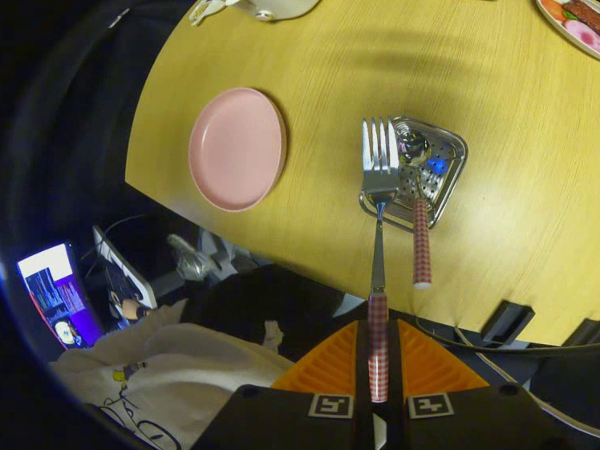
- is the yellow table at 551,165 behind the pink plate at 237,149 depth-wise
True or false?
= False
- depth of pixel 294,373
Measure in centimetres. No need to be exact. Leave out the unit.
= 9
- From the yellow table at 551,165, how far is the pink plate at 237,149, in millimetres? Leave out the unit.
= 447
